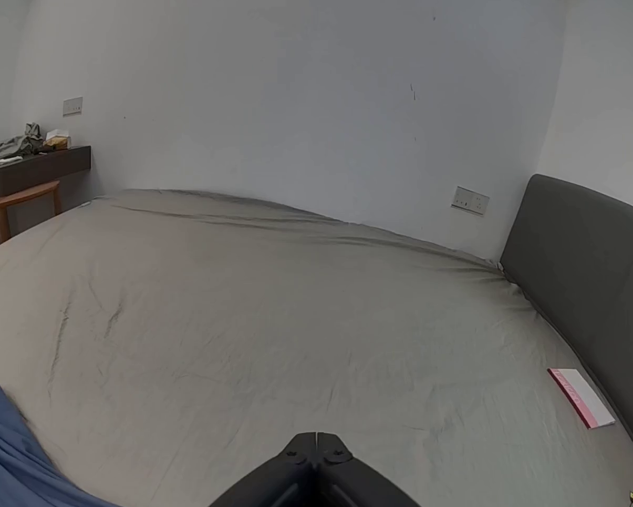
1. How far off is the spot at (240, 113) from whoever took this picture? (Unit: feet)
~4.1 feet.
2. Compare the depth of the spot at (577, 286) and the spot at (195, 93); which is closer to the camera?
The spot at (577, 286).
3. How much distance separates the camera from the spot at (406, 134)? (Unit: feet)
~4.0 feet.
